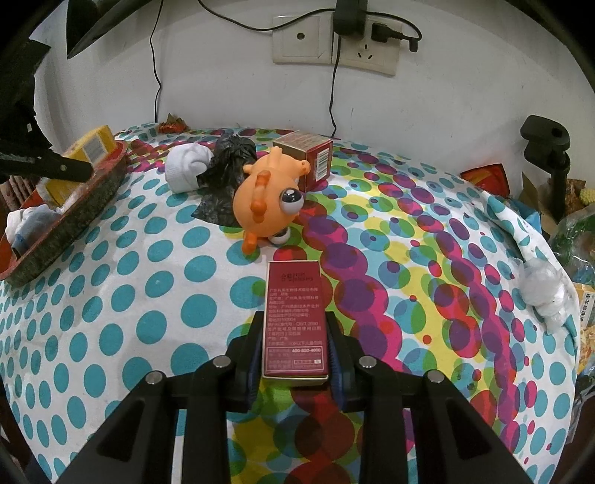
Query: What's the depth of the spot at pixel (378, 99) in this frame?
Result: ~238mm.
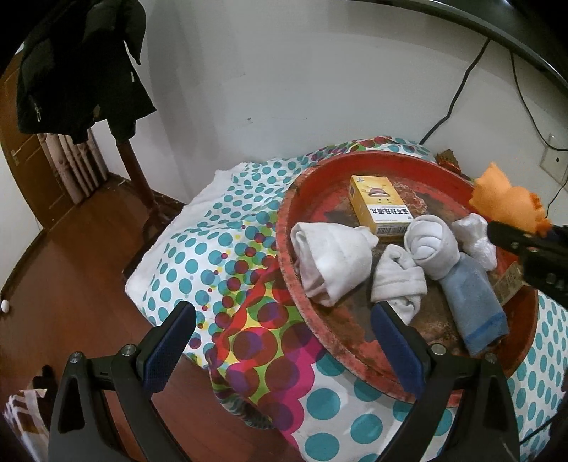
Query: What's the depth of the spot at pixel (274, 341) in this frame?
Result: ~158mm.
